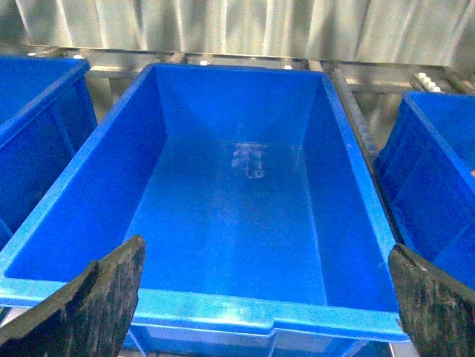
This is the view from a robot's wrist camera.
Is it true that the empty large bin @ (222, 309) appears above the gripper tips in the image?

no

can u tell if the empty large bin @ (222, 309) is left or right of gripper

left

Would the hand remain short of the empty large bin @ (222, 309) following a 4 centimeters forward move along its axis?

yes

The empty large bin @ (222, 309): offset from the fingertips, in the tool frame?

left by 1.9 centimeters, down by 11.6 centimeters, forward by 6.2 centimeters

